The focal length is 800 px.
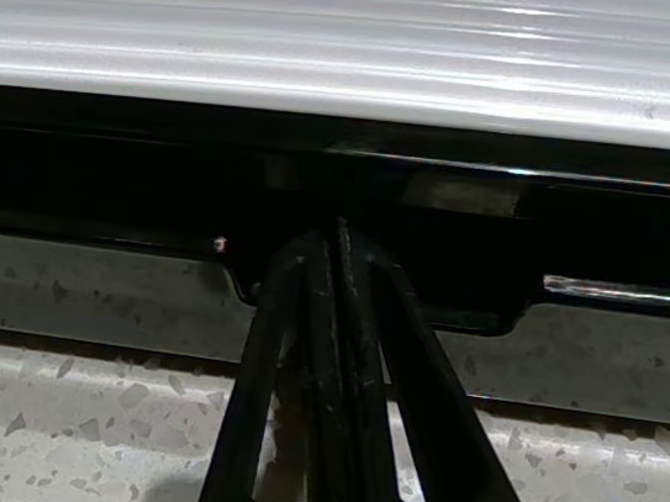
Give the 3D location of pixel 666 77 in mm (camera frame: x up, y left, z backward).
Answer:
(24, -46, -118)

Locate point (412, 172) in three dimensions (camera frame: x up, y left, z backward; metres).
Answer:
(0.011, -0.010, -0.112)

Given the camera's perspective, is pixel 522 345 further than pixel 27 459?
No

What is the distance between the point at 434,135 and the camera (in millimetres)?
113

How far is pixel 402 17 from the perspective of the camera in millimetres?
124

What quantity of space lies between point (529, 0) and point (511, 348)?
0.175ft

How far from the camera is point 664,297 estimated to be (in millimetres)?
115

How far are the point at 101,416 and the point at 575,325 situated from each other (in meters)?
0.094

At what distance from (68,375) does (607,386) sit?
0.105m

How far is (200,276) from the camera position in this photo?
123mm

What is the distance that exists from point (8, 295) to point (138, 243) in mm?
37

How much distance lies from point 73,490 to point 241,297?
6.0 cm

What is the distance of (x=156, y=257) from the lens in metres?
0.119

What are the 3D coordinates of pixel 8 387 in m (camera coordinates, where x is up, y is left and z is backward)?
(-0.029, 0.069, -0.162)

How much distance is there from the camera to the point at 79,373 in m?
0.164

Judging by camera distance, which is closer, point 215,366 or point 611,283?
point 611,283

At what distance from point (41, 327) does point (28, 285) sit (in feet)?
0.062

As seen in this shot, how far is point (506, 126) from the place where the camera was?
114 millimetres

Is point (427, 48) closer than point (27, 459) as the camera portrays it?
Yes

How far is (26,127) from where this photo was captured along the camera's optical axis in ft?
0.374

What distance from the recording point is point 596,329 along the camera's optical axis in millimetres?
121
